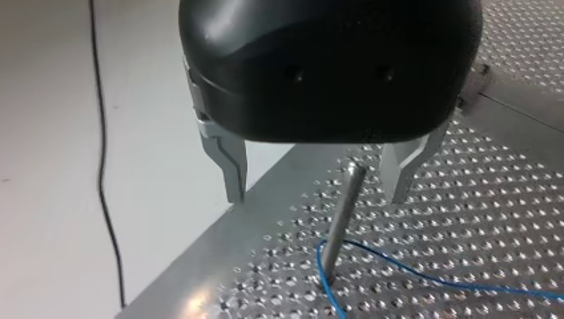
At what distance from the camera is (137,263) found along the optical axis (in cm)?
35.8

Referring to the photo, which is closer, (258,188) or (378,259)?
(378,259)

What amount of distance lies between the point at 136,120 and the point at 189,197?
5.12 inches

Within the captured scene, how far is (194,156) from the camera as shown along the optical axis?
0.436 m

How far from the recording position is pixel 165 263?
359 mm

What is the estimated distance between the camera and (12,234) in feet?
1.215

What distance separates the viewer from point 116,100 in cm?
48.6

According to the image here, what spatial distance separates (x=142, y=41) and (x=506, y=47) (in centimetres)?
50.2

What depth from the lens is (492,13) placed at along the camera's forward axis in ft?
2.008

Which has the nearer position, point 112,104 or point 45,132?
point 45,132

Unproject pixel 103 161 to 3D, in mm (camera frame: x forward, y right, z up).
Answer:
(429, -194, 11)

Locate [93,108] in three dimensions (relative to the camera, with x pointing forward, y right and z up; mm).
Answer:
(477, -226, 75)

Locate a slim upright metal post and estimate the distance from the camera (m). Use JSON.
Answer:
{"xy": [339, 222], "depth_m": 0.266}

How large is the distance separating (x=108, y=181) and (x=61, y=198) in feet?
0.147

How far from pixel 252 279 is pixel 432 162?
0.230 m

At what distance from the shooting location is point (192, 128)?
0.461m

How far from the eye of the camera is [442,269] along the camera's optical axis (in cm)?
36.0

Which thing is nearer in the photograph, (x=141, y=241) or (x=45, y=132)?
(x=141, y=241)
